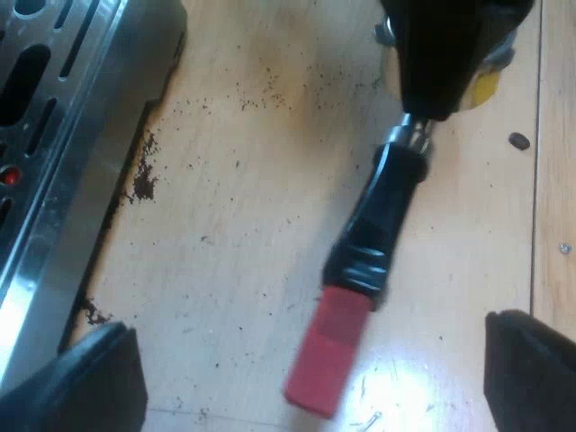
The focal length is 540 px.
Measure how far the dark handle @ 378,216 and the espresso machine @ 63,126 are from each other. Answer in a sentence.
They're about 176 millimeters apart.
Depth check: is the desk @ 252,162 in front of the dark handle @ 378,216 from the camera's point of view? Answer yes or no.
no
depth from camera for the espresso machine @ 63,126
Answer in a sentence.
The espresso machine @ 63,126 sits about 288 millimeters away.
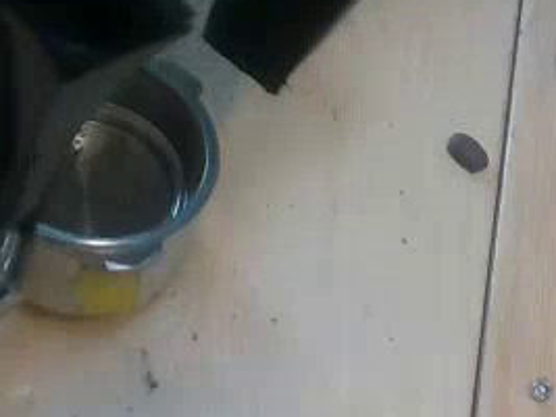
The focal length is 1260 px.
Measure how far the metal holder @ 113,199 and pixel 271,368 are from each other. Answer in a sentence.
They're about 58 millimeters apart.
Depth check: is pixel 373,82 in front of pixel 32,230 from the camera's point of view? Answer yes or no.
no
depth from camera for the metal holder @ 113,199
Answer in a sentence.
The metal holder @ 113,199 sits about 318 millimeters away.
